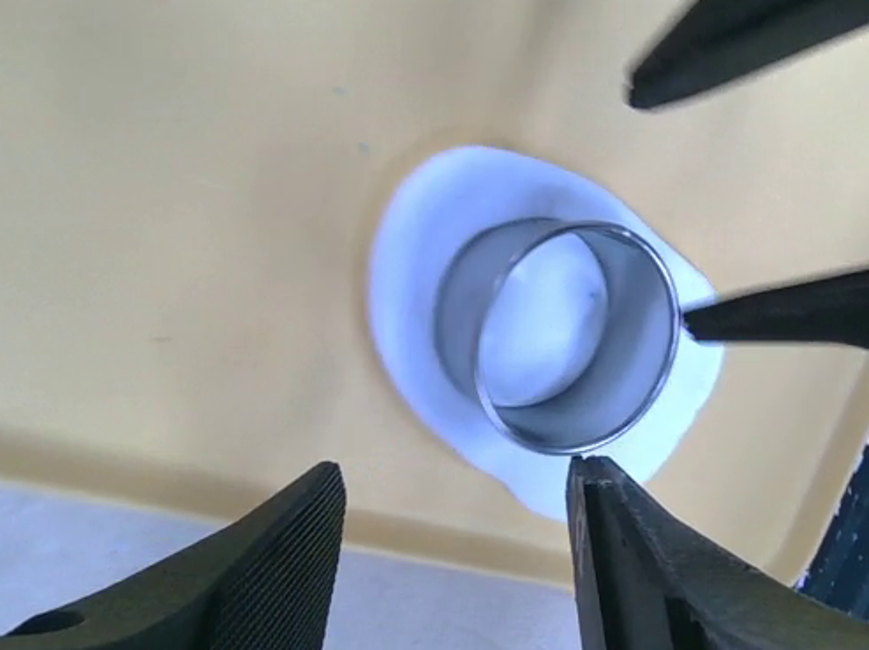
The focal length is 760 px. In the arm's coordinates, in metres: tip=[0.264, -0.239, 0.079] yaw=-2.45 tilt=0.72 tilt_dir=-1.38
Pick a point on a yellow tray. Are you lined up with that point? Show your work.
Yellow tray: pixel (170, 92)
Spot straight below the gripper: (380, 383)
Offset right in the image ≈ -0.047 m
Offset up in the image ≈ 0.074 m
Image right, in the arm's axes = (cos(yaw), sin(yaw)) = (cos(-2.45), sin(-2.45)) = (-0.770, -0.638)
Image up, in the arm's axes = (-sin(yaw), cos(yaw)) = (0.638, -0.770)
Move = offset right × image right + offset up × image up = -0.047 × (-0.770, -0.638) + 0.074 × (0.638, -0.770) = (0.083, -0.027) m
Goal = tip + move = (0.264, -0.239) + (0.083, -0.027) = (0.347, -0.266) m
Length of the move = √(0.083² + (-0.027)²) = 0.087 m
Lined up (within 0.02 m)? 0.087 ≥ 0.02, so no
